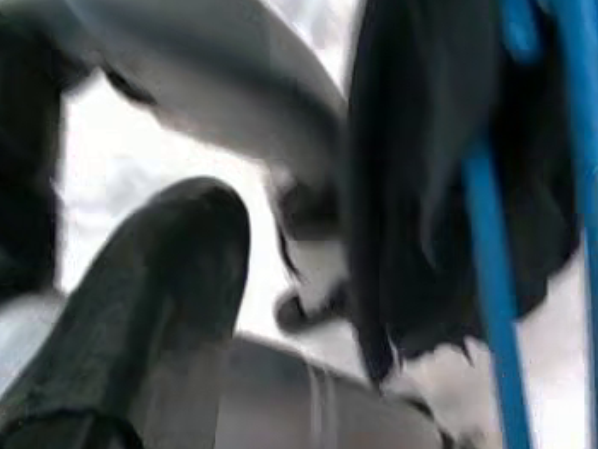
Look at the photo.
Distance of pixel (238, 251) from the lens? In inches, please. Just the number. 4.0
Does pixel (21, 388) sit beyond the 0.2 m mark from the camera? no
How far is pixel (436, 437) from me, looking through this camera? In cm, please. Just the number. 46.7
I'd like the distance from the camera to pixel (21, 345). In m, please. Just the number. 0.252
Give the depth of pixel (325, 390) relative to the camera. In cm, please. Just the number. 33.2
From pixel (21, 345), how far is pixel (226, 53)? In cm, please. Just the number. 18.0
